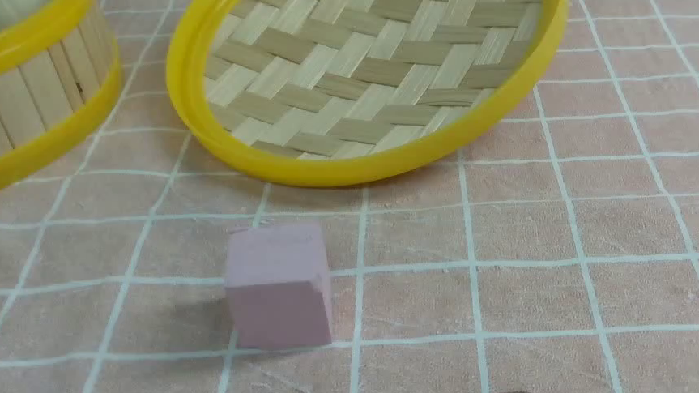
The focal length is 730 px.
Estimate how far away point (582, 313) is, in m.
0.297
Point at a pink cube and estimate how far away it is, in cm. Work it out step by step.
Position in the image: (278, 275)
Edge pixels: (272, 225), (284, 348)
Size in the image = √((284 - 272)² + (348 - 225)²) = 124 px
Actual size ≈ 4.7 cm
Depth = focal length · actual size / size in the image = 730 · 4.7 / 124 = 27.7 cm
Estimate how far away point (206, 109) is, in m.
0.402
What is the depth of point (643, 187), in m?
0.360
